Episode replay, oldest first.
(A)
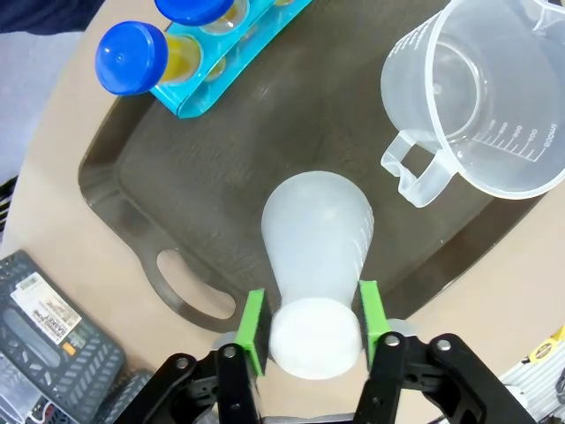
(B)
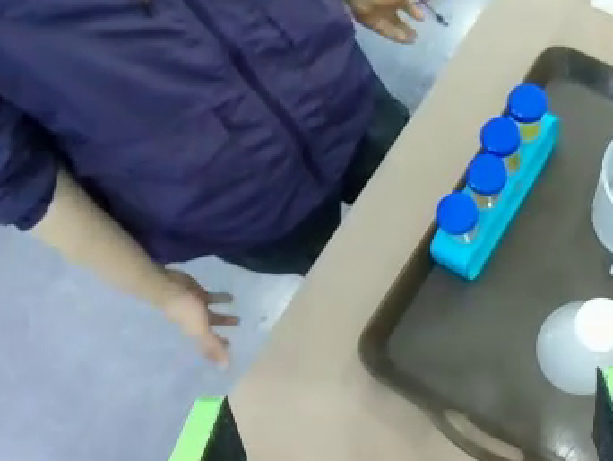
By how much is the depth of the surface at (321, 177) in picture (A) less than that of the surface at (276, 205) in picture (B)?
53.7 centimetres

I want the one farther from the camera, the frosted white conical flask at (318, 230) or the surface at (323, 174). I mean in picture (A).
the surface at (323, 174)

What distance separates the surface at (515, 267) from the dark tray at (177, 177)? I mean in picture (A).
32.3 centimetres

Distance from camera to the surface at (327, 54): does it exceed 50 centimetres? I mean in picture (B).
yes

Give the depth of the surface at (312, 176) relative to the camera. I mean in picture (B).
78.7 centimetres

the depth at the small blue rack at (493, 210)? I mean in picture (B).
56.4 centimetres

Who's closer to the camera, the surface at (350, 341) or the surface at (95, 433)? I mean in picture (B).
the surface at (350, 341)

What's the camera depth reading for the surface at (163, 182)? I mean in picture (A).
25.4 centimetres

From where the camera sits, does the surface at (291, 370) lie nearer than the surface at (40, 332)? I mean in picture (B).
yes

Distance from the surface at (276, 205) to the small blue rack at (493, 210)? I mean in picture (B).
28.4 centimetres

